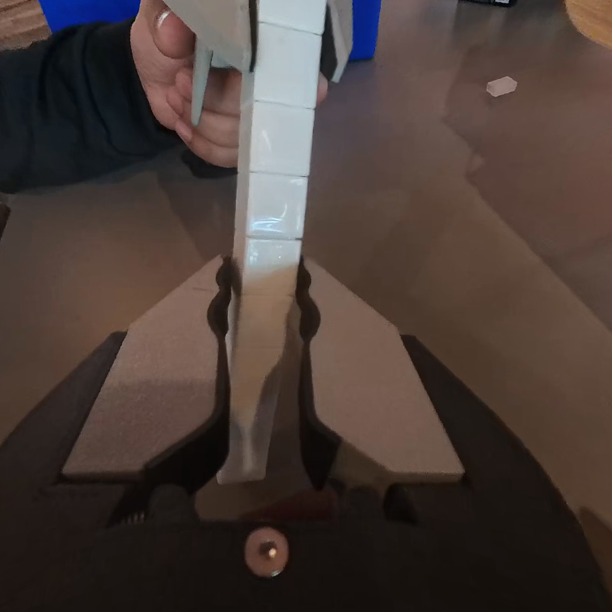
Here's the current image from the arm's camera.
**Question:** Which is further off, the spot at [22, 1] or the spot at [450, 202]?
**Answer:** The spot at [22, 1]

**Question:** Who's closer to the camera, the spot at [593, 290] or the spot at [278, 45]?
**Answer:** The spot at [278, 45]

**Question:** please estimate depth for the spot at [421, 179]
I need it in m.
**Answer:** Around 0.25 m

**Question:** Which is nearer in depth, the spot at [227, 104] or the spot at [283, 507]?
**Answer:** The spot at [283, 507]

**Question:** Estimate the distance that separates the spot at [421, 179] and the spot at [593, 290]. I need it in m.
**Answer:** Around 0.11 m

